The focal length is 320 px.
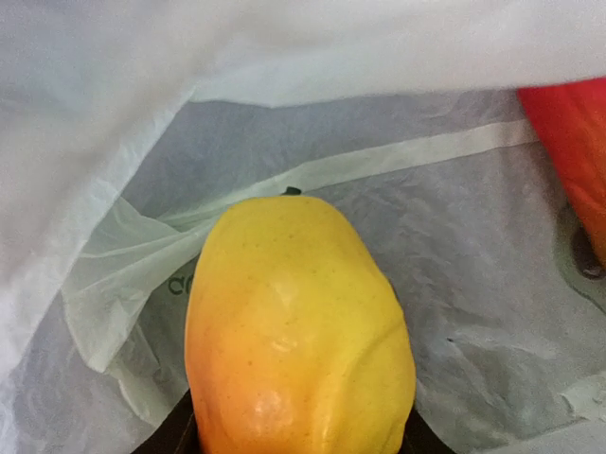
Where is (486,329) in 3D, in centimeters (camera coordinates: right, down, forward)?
(7.1, 3.8, 10.2)

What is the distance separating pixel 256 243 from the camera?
7.1 cm

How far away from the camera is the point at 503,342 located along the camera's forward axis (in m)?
0.099

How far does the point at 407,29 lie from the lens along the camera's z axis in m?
0.128

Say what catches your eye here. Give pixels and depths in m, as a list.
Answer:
- yellow fruit (298, 322): 0.061 m

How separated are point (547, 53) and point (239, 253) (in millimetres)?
161

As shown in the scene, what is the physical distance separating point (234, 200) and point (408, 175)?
0.075m

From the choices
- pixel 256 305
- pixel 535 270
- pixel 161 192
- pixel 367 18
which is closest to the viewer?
pixel 256 305

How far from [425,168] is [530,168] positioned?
0.045 meters

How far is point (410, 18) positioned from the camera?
0.128 m

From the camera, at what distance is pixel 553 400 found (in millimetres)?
87

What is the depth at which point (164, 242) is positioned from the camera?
0.142 meters

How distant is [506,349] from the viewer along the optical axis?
0.321 feet

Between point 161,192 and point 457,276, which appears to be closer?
point 457,276

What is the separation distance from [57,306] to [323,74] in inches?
8.50

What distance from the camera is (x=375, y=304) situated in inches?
2.60

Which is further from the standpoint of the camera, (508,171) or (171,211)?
(171,211)

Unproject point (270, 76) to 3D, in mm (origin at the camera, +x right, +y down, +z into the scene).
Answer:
(-12, -74, 147)
